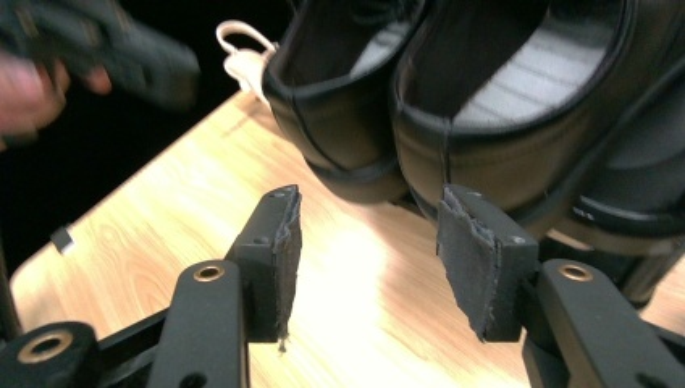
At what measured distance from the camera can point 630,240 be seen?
0.548 feet

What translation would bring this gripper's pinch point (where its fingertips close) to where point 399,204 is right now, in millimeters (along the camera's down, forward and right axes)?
(4, 226, 47)

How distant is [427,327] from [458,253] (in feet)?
0.656

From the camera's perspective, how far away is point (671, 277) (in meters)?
0.239

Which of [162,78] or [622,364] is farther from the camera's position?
[162,78]

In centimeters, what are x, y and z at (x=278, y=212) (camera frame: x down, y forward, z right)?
(0.4, 8.3, -1.5)

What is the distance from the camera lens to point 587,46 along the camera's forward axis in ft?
0.558

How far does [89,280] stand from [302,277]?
0.272 metres

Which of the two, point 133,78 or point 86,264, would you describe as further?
point 86,264

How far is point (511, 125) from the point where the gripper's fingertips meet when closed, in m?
0.056

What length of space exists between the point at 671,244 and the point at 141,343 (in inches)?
8.51

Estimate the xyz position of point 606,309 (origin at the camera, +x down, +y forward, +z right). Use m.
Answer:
(0.019, 0.057, 0.043)

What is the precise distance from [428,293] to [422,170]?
0.171 metres

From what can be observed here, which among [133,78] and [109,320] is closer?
[133,78]

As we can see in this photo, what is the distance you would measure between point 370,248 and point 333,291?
52 mm

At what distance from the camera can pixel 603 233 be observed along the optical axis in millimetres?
172

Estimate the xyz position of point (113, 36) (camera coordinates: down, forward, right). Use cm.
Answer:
(-8.0, 17.8, -11.6)

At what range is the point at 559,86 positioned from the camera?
171 millimetres

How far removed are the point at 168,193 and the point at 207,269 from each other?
448 mm

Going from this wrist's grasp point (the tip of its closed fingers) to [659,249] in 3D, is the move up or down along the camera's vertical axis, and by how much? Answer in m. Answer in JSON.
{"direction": "down", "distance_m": 0.020}

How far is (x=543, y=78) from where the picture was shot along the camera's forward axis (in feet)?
0.578

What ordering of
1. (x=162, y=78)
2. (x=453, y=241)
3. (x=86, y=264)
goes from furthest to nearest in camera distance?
(x=86, y=264) → (x=162, y=78) → (x=453, y=241)

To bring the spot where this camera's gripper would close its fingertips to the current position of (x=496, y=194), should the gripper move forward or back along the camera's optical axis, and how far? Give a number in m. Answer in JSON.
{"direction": "forward", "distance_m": 0.022}

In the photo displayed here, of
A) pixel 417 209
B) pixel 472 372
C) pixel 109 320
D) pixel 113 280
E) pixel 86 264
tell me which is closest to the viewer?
pixel 472 372

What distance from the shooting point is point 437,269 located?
29.2 cm

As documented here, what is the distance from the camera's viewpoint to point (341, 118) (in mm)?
165

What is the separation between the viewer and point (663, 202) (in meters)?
0.161
